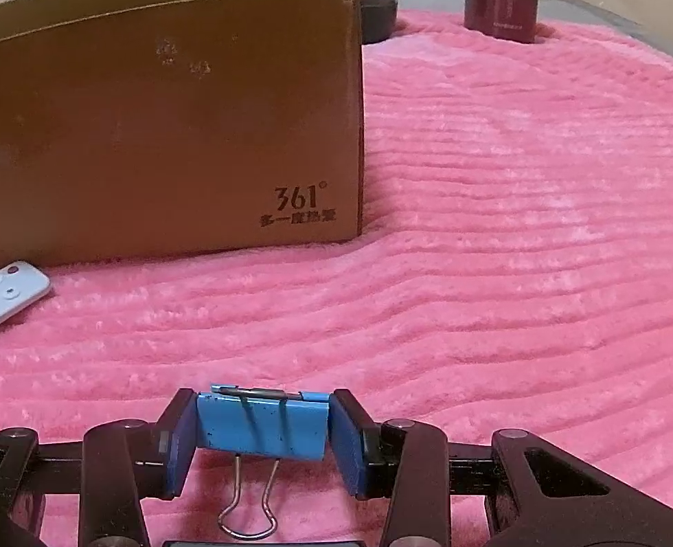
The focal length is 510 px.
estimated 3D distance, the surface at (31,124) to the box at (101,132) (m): 0.033
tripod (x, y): Not visible
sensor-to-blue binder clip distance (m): 0.128
